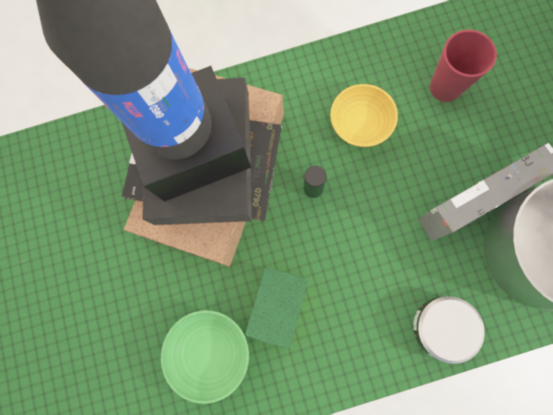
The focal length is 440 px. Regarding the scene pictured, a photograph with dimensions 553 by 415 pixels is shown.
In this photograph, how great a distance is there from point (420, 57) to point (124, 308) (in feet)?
1.936

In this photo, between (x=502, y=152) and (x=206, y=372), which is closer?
(x=206, y=372)

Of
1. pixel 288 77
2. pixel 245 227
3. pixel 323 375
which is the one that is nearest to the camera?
pixel 323 375

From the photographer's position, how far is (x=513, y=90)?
0.671 metres

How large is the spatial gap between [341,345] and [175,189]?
0.314 m

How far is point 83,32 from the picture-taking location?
25.5 centimetres

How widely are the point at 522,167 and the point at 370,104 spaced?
0.230 meters

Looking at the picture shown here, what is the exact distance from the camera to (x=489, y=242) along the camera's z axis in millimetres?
606

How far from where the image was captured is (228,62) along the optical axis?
1.633 meters

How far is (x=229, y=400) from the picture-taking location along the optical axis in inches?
23.67

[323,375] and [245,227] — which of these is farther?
[245,227]

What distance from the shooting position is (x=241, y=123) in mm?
545

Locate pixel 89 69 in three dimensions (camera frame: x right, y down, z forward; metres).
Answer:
(-0.118, -0.087, 0.277)

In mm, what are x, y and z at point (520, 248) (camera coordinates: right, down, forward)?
(345, 58, 620)

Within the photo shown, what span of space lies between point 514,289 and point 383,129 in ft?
0.932

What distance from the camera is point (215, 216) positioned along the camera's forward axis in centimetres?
52.3

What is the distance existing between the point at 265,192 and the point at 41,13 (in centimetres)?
35.3

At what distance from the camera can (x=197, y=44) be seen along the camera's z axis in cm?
165.4

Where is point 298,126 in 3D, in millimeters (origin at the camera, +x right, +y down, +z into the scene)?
(35, -124, 675)

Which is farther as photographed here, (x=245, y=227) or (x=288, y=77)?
(x=288, y=77)

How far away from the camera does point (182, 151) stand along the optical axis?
1.449 ft

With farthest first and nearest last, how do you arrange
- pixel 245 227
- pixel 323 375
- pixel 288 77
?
1. pixel 288 77
2. pixel 245 227
3. pixel 323 375

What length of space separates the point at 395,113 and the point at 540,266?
0.972 ft
